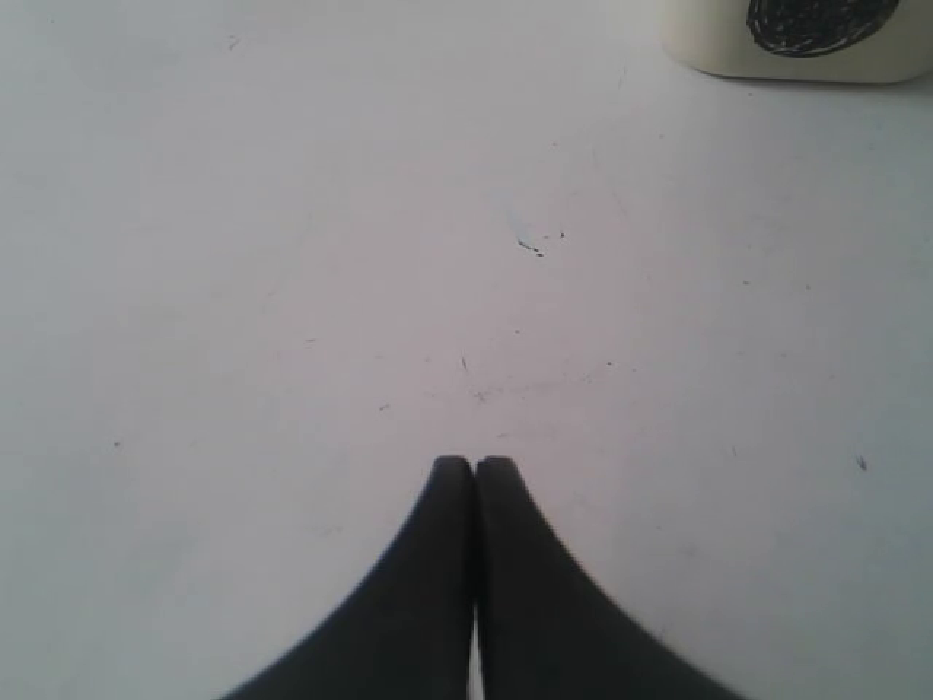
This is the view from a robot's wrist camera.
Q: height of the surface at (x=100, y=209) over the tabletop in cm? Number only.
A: 0.0
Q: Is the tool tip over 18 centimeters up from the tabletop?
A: No
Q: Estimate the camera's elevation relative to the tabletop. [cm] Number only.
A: 21.5
